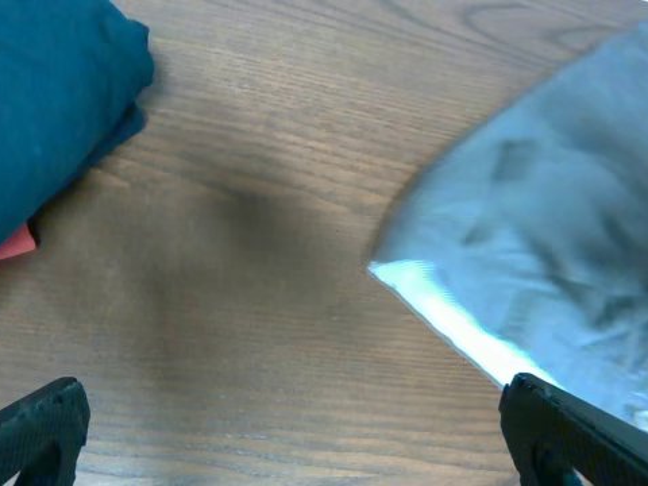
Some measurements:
Operator: Camera-to-spot at <347, 450> range in millimetres?
Robot: 274 mm
Operator: The spot at <161, 274> or the spot at <363, 56>, farther from camera?
Robot: the spot at <363, 56>
Operator: what depth is the spot at <293, 385> at
Report lengths in millimetres.
Robot: 279 mm
Operator: Any idea how far the spot at <293, 385> is from the spot at <363, 56> in millimetres?
Robot: 294 mm
Operator: How far is the spot at <303, 351> from where the picture was taken in millimetres?
Robot: 289 mm
